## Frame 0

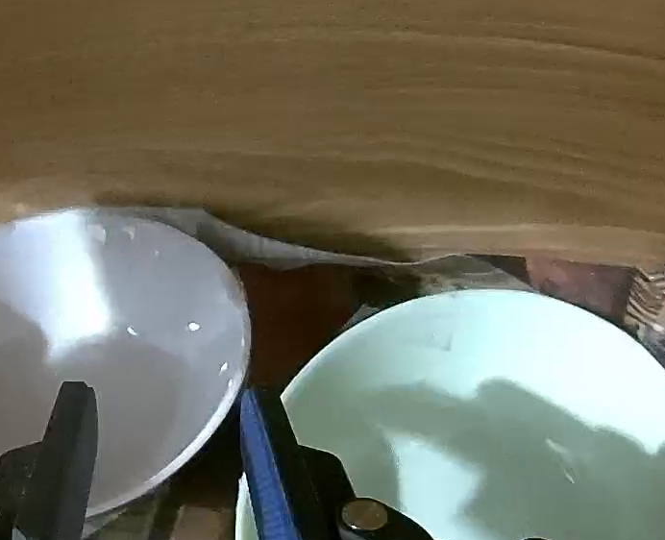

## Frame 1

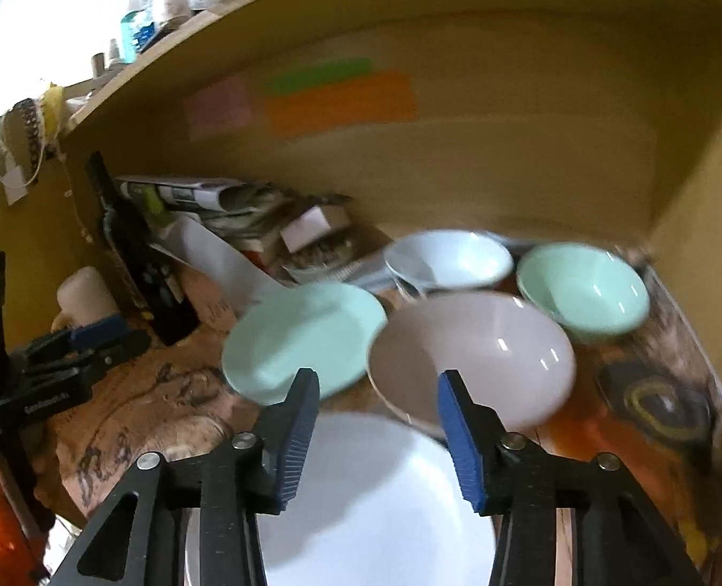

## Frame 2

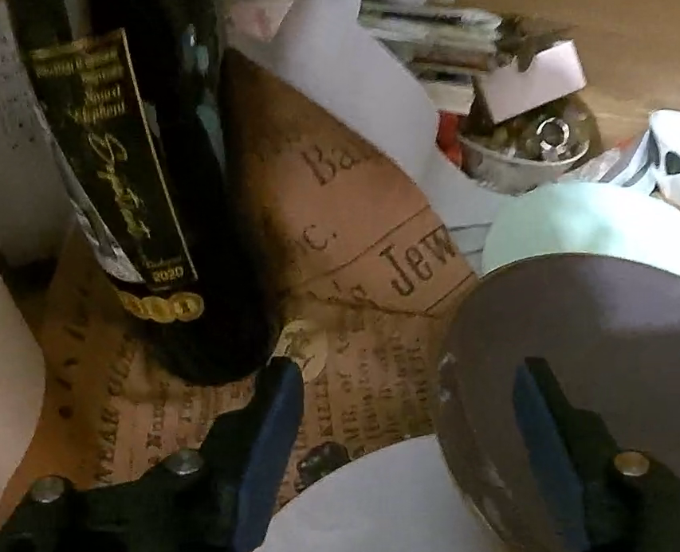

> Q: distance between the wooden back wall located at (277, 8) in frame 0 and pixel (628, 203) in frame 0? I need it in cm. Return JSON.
{"value_cm": 16.1}
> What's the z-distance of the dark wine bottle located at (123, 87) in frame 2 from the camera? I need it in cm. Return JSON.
{"value_cm": 12.0}
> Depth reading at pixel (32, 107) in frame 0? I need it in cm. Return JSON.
{"value_cm": 21.1}
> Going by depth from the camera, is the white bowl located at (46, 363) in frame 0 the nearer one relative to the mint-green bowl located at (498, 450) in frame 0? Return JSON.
{"value": false}
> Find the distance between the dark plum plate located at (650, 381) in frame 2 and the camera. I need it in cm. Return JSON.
{"value_cm": 18.6}
